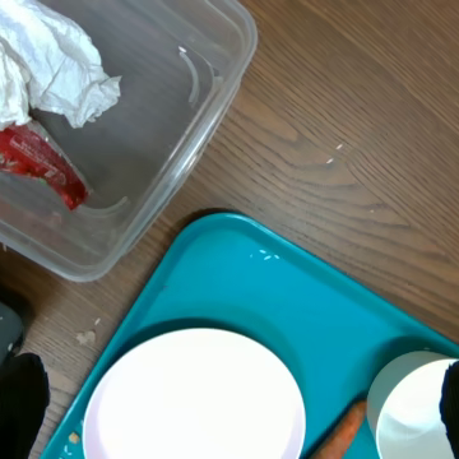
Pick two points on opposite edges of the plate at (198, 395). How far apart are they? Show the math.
Physical size: about 17.4 cm
Edge pixels: (93, 393), (300, 393)
Size in the image = 300 - 93 = 207 px
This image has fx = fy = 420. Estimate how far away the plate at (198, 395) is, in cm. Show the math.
Distance from the camera = focal length * physical size / size in the image = 420 * 17.4 / 207 = 35.3 cm
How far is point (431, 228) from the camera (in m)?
0.381
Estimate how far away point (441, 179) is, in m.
0.377
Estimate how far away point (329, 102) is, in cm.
35.3
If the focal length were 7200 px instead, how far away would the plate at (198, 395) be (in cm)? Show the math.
Distance from the camera = focal length * physical size / size in the image = 7200 * 17.4 / 207 = 605.2 cm
